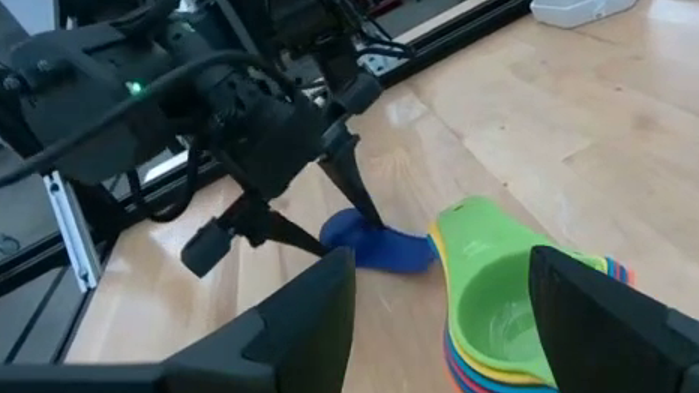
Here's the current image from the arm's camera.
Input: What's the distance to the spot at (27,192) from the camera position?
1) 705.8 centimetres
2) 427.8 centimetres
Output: 2
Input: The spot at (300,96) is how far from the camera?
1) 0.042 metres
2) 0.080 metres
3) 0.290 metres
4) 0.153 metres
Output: 3
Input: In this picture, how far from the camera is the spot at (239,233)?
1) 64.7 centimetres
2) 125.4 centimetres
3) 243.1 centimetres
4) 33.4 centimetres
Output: 4
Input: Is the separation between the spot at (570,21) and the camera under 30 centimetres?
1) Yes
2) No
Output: 2
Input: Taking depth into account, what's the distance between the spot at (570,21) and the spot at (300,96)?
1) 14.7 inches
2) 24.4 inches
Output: 1
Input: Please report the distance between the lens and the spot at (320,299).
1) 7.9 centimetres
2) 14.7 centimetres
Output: 1
